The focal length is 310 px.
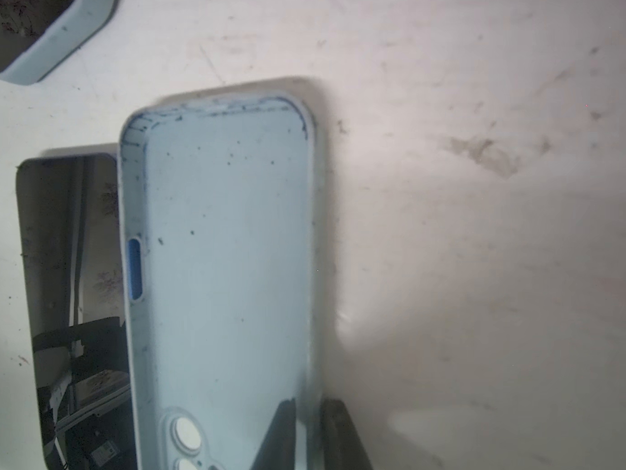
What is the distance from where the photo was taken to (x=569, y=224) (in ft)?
0.23

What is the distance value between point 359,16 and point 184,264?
0.298 ft

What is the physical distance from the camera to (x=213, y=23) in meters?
0.10

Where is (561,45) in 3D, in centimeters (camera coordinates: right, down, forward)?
(5.2, -3.8, 6.7)

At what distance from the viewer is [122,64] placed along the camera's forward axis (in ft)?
0.37

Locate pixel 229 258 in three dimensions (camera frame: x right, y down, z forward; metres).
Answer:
(-0.028, 0.008, 0.102)

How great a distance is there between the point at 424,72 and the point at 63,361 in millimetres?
185

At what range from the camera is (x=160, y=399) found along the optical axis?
0.408ft

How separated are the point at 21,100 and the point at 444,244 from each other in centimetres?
18.8

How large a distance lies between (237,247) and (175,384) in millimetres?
63

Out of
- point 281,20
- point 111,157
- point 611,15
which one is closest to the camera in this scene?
point 611,15

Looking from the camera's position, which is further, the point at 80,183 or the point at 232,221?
the point at 80,183

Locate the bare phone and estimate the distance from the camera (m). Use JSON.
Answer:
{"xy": [72, 255], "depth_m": 0.130}

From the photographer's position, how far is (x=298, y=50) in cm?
8.7

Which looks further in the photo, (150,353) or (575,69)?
(150,353)

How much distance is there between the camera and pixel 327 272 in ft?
0.30

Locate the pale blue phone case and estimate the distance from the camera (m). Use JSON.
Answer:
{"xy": [223, 264], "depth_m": 0.103}

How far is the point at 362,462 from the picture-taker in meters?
0.07

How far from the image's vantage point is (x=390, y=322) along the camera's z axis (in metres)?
0.09
